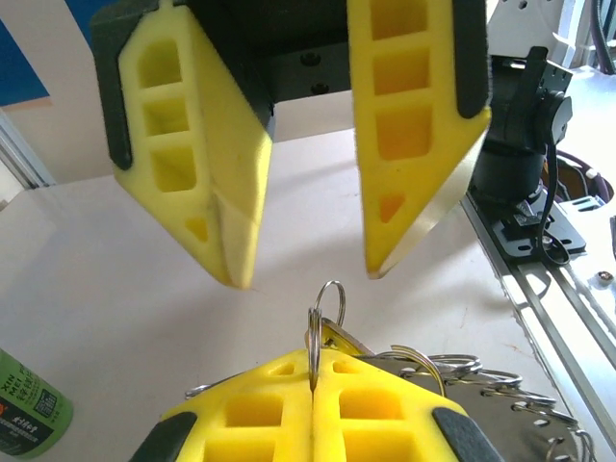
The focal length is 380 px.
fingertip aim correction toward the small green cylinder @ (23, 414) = left: 8.2 inches, down: 6.5 inches
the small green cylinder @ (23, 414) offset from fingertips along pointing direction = 4.6 inches
